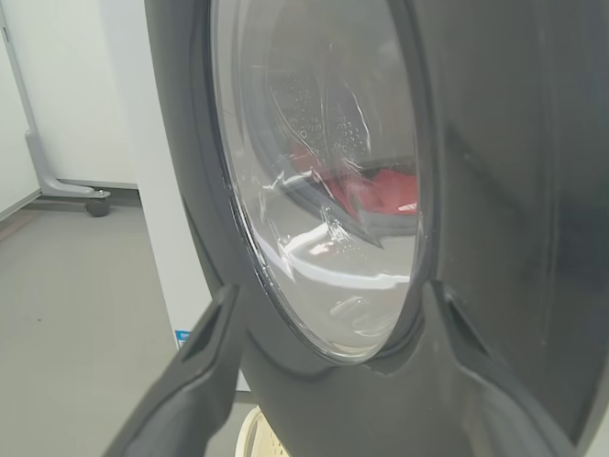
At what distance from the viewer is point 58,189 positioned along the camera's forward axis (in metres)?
1.203

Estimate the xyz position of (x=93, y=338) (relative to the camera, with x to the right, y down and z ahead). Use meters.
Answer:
(-0.377, 0.197, 0.811)

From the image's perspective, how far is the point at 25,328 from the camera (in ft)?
2.754

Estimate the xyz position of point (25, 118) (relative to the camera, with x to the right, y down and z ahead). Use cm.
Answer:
(-67.9, -26.7, 112.3)

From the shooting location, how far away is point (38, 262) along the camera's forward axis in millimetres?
1030

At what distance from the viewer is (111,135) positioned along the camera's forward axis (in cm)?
111.7

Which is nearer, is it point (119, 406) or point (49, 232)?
point (119, 406)

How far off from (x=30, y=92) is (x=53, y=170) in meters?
0.200

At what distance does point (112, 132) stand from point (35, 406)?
666mm

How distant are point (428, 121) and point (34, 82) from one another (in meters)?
1.210

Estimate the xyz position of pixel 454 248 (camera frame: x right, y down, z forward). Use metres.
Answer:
(0.043, 0.006, 0.126)

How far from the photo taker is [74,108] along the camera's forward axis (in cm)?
110.1

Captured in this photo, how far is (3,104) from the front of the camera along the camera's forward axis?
1.058m

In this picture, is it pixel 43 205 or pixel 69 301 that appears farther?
pixel 43 205

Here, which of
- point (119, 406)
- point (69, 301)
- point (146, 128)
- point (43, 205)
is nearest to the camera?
point (146, 128)

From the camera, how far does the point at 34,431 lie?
2.085 ft

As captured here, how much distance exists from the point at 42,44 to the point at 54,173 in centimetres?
32.6

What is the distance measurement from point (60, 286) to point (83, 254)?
121 mm

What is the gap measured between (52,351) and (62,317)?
0.306ft

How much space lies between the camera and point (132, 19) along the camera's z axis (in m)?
0.430

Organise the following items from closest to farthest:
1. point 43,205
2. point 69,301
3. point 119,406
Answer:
1. point 119,406
2. point 69,301
3. point 43,205

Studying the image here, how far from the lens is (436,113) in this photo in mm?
120
